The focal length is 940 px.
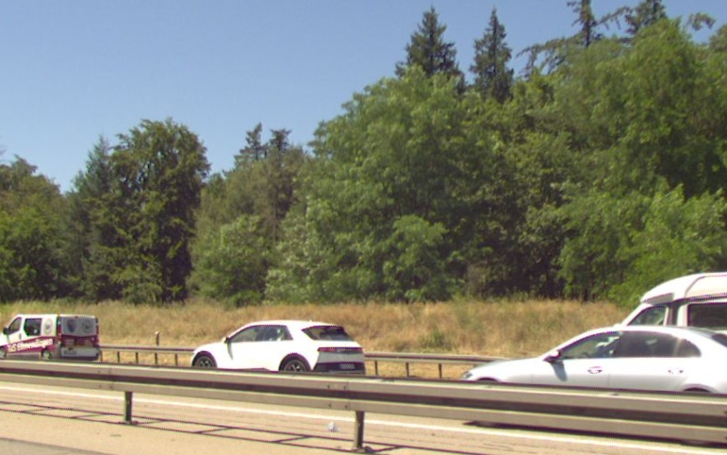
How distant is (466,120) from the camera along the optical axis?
47.1m

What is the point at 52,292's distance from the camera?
7494cm

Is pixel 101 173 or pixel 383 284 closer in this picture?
pixel 383 284

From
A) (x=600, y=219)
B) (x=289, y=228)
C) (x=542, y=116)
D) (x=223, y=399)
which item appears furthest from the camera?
(x=289, y=228)

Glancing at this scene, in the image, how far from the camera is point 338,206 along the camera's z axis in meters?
52.8

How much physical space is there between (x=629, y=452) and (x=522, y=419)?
2709 millimetres

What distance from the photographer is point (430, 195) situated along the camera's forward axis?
4535 centimetres

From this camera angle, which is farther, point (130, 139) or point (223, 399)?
point (130, 139)

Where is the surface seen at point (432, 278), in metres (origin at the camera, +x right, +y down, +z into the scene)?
(3.07, 2.26, 42.73)

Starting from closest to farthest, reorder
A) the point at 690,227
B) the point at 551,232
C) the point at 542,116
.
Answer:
1. the point at 690,227
2. the point at 551,232
3. the point at 542,116

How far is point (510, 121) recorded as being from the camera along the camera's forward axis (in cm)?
4891

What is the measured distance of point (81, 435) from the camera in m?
11.4

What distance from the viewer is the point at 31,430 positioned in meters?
11.8

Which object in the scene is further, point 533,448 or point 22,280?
point 22,280

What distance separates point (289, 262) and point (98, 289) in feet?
79.3

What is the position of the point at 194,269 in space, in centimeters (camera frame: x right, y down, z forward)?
(-1276, 308, 7041)

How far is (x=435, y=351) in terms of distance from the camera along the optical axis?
18843 millimetres

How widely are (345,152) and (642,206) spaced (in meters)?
20.2

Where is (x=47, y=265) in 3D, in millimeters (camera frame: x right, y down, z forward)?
(-25804, 3047, 75721)

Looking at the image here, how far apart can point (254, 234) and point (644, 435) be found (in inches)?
2334

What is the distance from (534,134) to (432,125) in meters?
7.08

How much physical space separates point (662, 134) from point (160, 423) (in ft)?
101

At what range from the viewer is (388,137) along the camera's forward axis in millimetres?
43720
